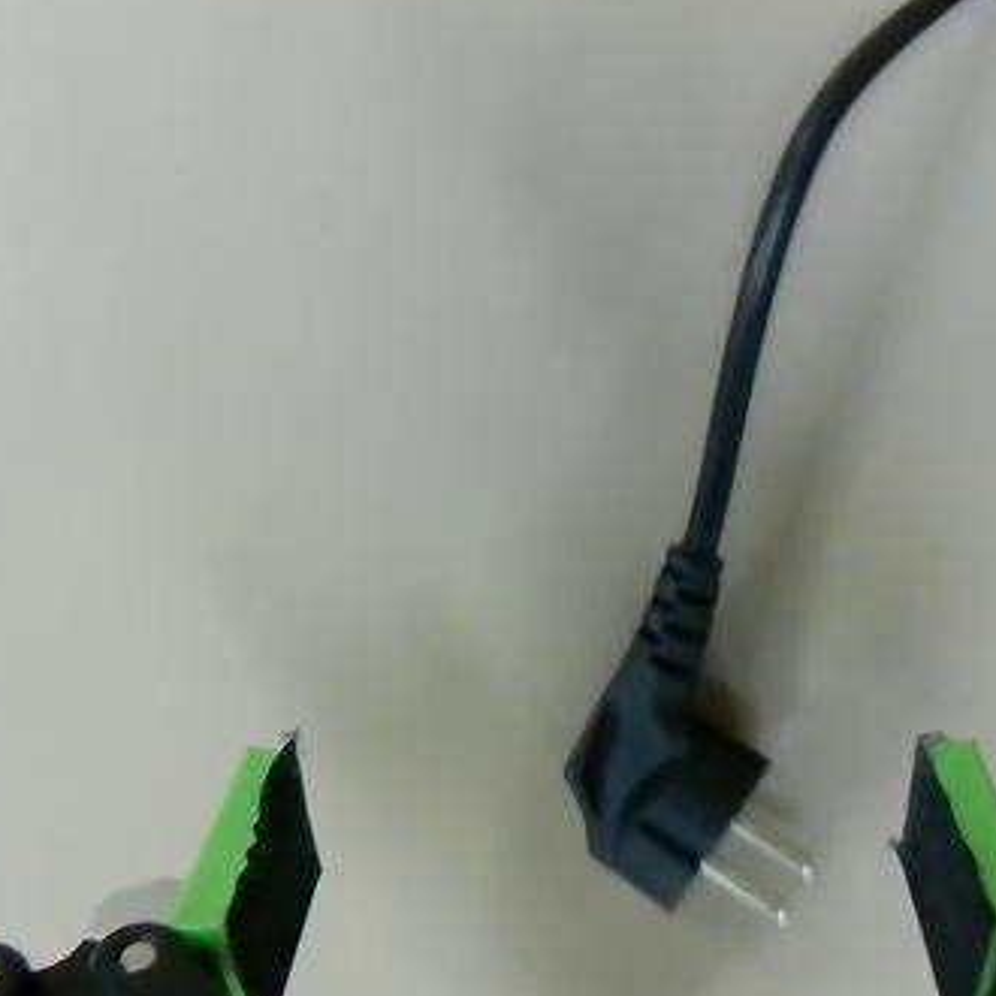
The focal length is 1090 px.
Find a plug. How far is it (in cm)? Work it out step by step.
Position in the image: (662, 786)
Endpoints: (568, 784), (727, 736)
Span in pixels = sqrt((727 - 568)^2 + (784 - 736)^2) = 166 px
Physical span: about 3.2 cm
Distance from the camera = focal length * physical span / span in pixels = 1090 * 3.2 / 166 = 21.0 cm
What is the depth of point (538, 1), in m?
0.215
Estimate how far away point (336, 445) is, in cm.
22.8
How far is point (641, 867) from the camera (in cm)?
19.9
